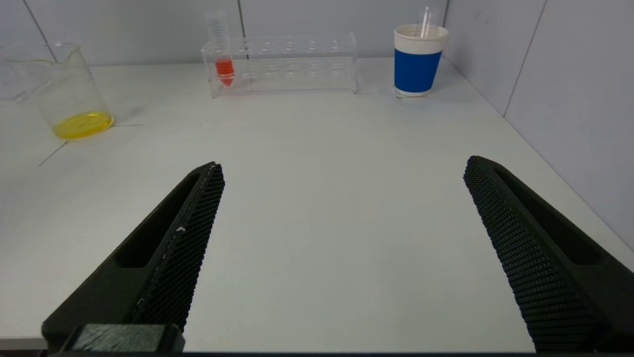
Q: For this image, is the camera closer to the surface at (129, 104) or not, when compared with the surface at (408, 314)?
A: no
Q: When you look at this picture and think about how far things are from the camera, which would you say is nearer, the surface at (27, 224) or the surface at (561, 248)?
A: the surface at (561, 248)
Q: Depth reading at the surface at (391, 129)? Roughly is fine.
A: 43 centimeters
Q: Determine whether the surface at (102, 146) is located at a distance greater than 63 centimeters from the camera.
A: no
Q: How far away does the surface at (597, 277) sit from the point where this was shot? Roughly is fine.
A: 7 centimeters
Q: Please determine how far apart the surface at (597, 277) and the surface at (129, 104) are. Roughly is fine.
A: 59 centimeters
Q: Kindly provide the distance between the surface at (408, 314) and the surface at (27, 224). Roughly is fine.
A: 35 centimeters
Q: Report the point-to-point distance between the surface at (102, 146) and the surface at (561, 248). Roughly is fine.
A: 48 centimeters
